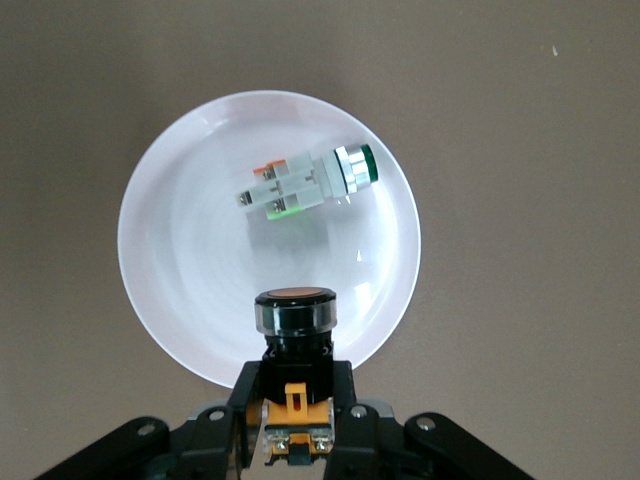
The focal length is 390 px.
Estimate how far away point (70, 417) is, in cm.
26.0
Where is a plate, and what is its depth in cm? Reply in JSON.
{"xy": [196, 257], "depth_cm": 25.2}
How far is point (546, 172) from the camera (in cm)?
24.6
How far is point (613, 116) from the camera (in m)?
0.243
